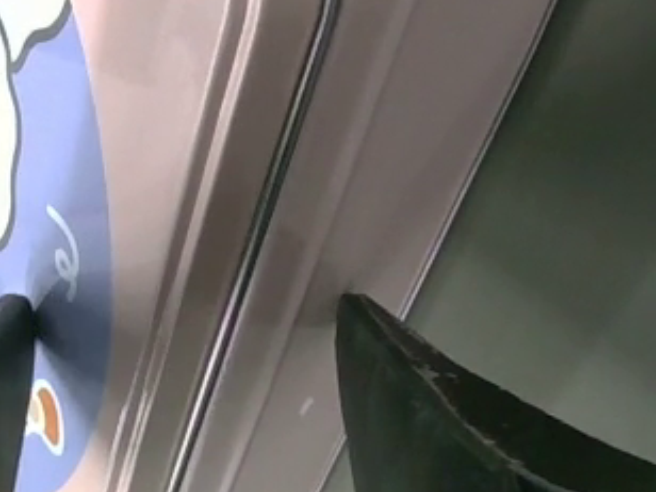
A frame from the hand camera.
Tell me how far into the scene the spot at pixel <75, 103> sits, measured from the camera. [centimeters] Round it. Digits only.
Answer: 12
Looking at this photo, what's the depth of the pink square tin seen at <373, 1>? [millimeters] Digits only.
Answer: 100
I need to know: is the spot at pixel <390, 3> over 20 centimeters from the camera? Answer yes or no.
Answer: no
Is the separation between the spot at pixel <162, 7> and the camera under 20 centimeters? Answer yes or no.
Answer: yes
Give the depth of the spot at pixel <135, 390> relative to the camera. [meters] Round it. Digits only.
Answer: 0.13
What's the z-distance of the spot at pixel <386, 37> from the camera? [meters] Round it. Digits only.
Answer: 0.11
